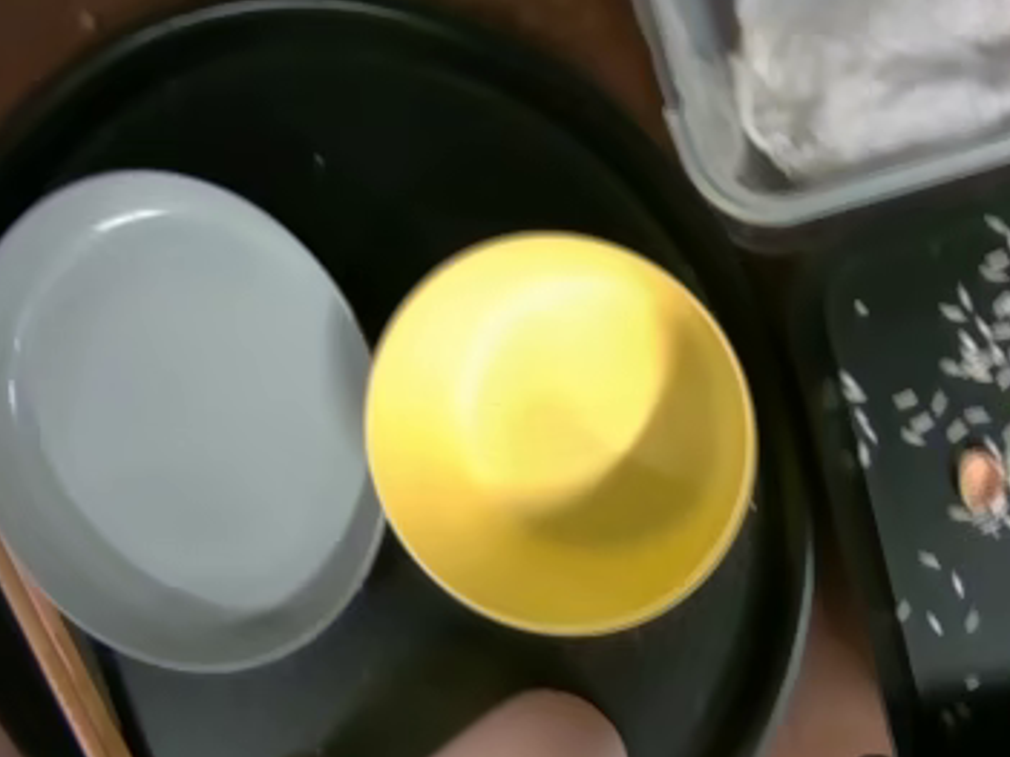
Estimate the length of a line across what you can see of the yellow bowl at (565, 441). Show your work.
Actual size ≈ 12.9 cm
Edge pixels: (561, 234), (561, 634)
Apparent size = 634 - 234 = 400 px
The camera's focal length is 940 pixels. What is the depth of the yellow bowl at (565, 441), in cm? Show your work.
Distance from the camera = focal length · actual size / apparent size = 940 · 12.9 / 400 = 30.3 cm
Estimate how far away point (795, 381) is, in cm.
30.1
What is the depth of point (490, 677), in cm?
35.4
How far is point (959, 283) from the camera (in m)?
0.286
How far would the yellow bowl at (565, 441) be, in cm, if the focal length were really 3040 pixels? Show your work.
Distance from the camera = focal length · actual size / apparent size = 3040 · 12.9 / 400 = 98.0 cm
